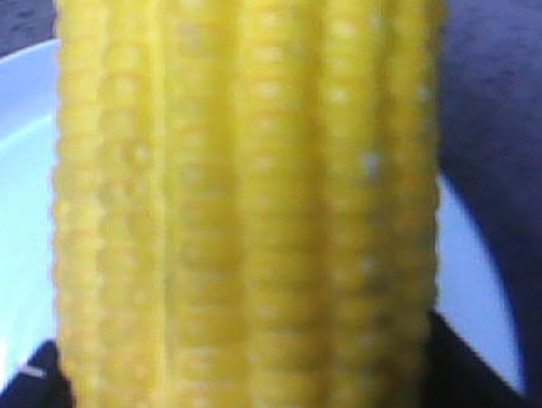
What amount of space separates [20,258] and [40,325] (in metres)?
0.020

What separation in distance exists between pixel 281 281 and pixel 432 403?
0.026 meters

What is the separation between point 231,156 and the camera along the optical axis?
8.6 centimetres

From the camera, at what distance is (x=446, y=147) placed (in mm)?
256

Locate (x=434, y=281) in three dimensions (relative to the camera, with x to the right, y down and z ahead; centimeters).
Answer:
(1.8, 0.8, 9.9)

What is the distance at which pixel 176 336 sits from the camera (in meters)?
0.086

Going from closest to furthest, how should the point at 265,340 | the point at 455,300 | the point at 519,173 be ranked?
the point at 265,340, the point at 455,300, the point at 519,173

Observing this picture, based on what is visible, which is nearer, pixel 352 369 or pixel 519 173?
pixel 352 369

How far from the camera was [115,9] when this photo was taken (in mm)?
91

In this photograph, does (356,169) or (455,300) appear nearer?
(356,169)

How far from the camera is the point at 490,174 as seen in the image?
0.254 meters

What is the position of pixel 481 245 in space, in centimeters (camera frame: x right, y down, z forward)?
(5.3, 1.0, 22.8)

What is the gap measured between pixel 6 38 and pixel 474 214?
0.146 m

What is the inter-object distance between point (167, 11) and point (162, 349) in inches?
1.31

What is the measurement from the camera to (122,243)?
8.9 centimetres

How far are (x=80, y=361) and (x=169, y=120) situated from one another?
0.087 feet

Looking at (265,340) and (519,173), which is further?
(519,173)

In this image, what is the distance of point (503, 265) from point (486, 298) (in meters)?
0.025

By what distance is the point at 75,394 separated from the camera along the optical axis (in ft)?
0.304

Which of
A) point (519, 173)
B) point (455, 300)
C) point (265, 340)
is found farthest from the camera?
point (519, 173)

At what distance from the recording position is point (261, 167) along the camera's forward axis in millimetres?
86

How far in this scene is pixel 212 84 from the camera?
8.7 cm

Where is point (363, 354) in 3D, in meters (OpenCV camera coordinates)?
(0.009, 0.015, 0.089)
